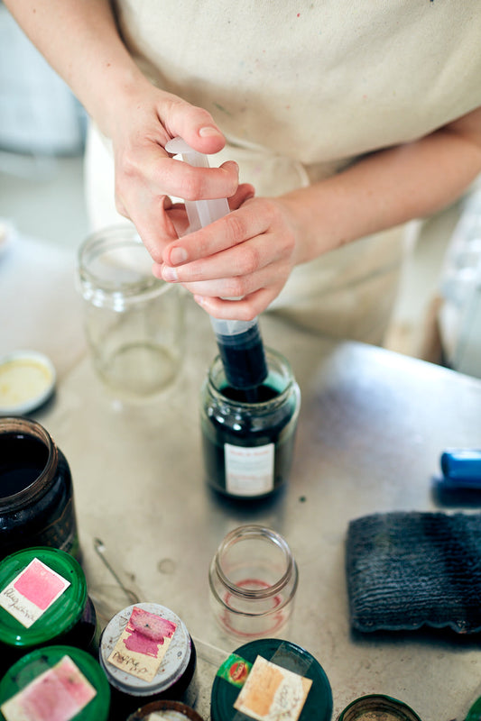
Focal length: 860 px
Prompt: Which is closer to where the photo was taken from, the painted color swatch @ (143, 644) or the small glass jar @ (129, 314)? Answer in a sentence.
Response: The painted color swatch is closer.

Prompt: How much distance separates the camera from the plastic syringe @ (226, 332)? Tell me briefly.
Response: About 49.7 cm.

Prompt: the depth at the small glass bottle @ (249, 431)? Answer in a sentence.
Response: It's roughly 51.1 cm from the lens.

